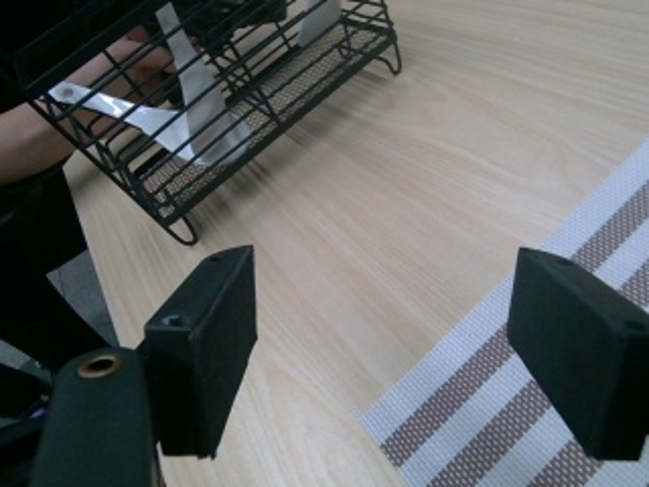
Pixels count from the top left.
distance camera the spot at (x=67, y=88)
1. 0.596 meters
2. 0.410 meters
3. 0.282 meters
3.

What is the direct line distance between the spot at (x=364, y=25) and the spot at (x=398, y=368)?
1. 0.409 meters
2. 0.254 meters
2.

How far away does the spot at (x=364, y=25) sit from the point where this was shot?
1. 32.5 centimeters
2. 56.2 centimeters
1.

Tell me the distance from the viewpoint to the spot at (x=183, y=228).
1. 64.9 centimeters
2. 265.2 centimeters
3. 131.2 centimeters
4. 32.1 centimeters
4.

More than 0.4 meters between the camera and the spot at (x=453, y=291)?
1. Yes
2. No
2.

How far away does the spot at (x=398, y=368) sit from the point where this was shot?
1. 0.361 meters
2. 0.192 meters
2.

